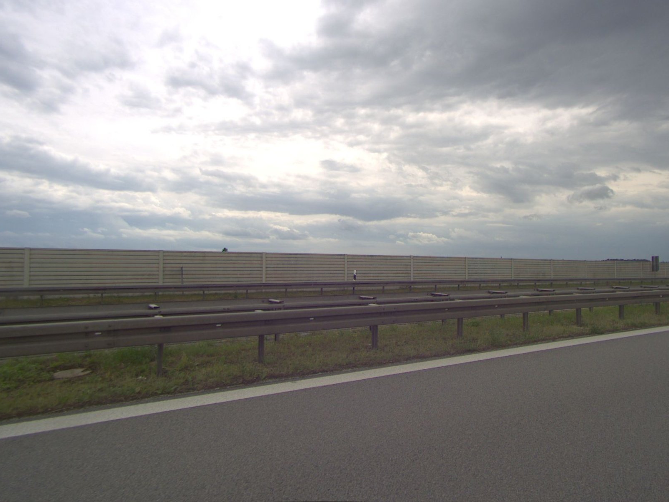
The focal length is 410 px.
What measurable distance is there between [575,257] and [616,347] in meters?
33.4

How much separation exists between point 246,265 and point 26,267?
9.08m

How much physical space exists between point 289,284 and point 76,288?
8893 mm

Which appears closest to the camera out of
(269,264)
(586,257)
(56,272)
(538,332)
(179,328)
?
(179,328)

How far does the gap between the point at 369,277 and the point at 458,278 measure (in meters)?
6.91

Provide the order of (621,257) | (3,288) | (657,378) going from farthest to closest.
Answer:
(621,257) > (3,288) > (657,378)

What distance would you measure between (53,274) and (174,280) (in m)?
4.75

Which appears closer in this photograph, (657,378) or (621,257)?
(657,378)

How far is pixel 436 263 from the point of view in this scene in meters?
27.6

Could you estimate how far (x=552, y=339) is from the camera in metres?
7.47

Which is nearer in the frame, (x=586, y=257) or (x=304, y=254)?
(x=304, y=254)

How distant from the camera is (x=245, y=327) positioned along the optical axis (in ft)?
17.2

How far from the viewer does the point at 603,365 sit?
5788 millimetres

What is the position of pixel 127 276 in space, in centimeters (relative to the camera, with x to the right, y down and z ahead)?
(-916, 109, 1802)

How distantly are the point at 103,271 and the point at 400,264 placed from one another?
54.0 ft

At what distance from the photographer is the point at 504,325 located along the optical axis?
8900 mm

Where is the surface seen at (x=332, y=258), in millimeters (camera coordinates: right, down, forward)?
(-118, 430, 23343)

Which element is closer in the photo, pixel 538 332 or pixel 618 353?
pixel 618 353

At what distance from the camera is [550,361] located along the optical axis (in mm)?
5953

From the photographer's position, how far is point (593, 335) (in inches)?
314

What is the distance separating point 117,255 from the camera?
1783 centimetres

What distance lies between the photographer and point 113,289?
53.0 feet

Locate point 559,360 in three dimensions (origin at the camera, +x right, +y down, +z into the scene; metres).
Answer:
(3.23, 1.52, 5.97)
